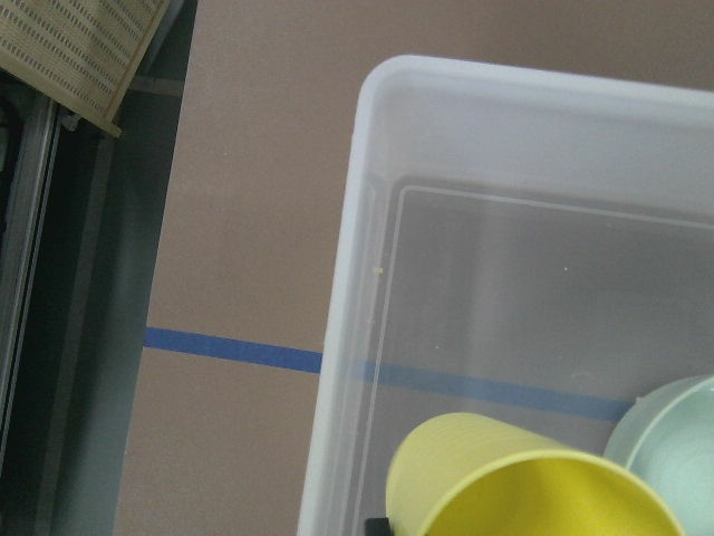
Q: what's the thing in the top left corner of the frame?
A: A beige panel with rows of small slots
Q: I'm wondering how far the yellow cup seen at (x=526, y=480) is from the frosted white box seen at (x=345, y=280). No need to be exact. Reply in plain English.
A: 5 inches or so.
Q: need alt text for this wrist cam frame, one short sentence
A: A yellow cup and a pale green bowl in a translucent plastic bin on a brown surface marked with blue tape.
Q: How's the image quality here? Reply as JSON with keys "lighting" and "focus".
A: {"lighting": "dim, soft indoor light", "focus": "slightly soft"}
Q: the depth at the frosted white box seen at (x=345, y=280)? No need to be exact. Reply in plain English.
A: Roughly 6 inches.
